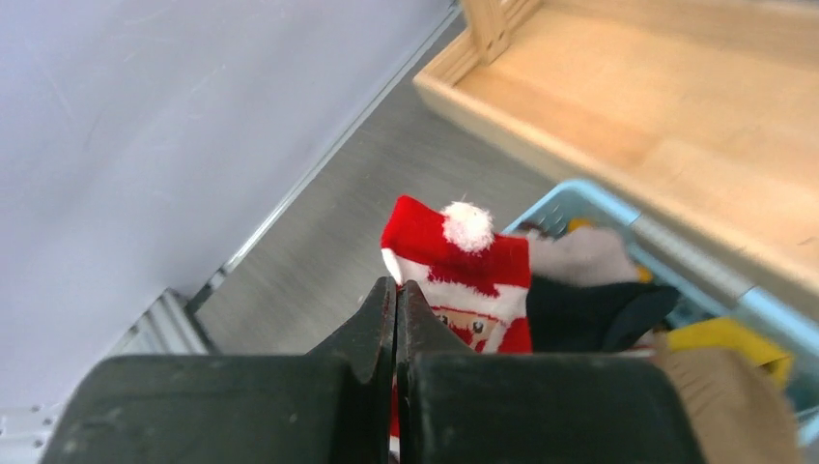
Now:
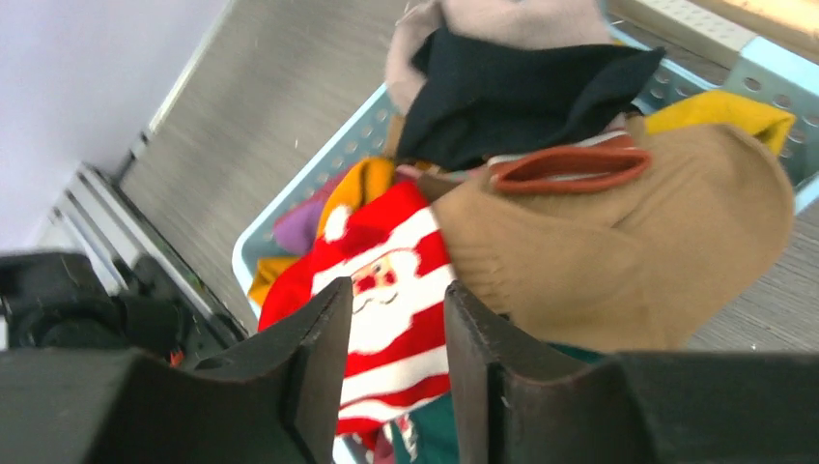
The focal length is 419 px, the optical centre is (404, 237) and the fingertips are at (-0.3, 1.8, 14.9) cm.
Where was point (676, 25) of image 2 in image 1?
[691, 266]
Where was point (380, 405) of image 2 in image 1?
out of view
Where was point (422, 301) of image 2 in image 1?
out of view
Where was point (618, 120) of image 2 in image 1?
[647, 335]
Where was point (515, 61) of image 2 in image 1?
[564, 294]
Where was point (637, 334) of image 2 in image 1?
out of view
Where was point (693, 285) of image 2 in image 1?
out of view
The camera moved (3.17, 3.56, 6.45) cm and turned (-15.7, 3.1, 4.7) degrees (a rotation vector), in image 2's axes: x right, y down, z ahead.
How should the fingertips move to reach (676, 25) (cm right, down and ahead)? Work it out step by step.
Same point in image 1: (691, 266)
Lens distortion: small
Without the rotation = (691, 266) rotated by (15.7, -3.1, -4.7) degrees = (662, 128)
Shift in y = 128 - 25 = 103 px
Pixels from centre = 128 - 237 = -109 px
Depth = (focal length * move down - pixels from centre * move ahead) / shift = (419 * 3.56 - (-109) * 6.45) / 103 = (1491.64 - (-703.05)) / 103 = 2194.69 / 103 = 21.3 cm
Right of the camera: about 14.0 cm
Down from the camera: about -10.9 cm
Offset = (right, down, depth) - fingertips = (14.0, -10.9, 21.3) - (-0.3, 1.8, 14.9) = (14.3, -12.7, 6.4) cm
Would closing now pinch that exact spot? no
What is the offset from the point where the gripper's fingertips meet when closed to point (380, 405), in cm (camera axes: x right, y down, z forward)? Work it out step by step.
Same point in image 1: out of view, so can't triangulate
Depth: about 20.1 cm
Right of the camera = (x - centre x) * depth / focal length = (380 - 404) * 20.1 / 419 = -1.2 cm
Down from the camera = (y - centre y) * depth / focal length = (405 - 237) * 20.1 / 419 = 8.1 cm
Offset = (right, down, depth) - fingertips = (-1.2, 8.1, 20.1) - (-0.3, 1.8, 14.9) = (-0.9, 6.3, 5.2) cm
Would closing now pinch that exact spot? no
